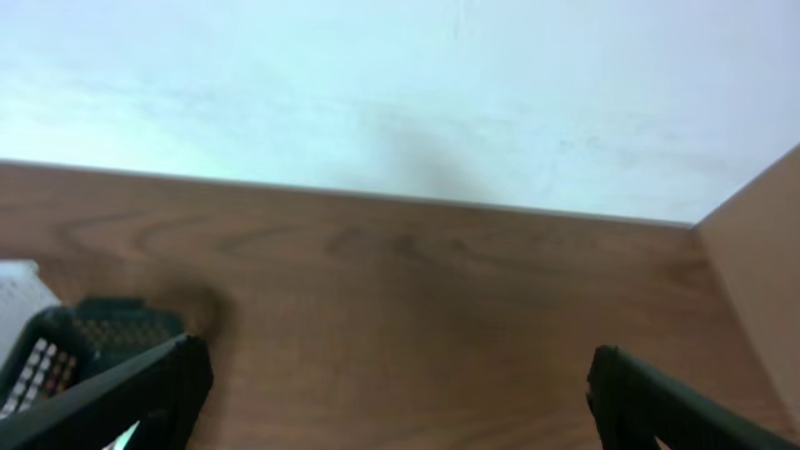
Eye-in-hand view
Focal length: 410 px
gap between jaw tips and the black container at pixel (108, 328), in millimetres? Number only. 406
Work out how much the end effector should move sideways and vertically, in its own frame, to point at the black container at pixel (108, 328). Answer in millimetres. 278 to the left / 180 down
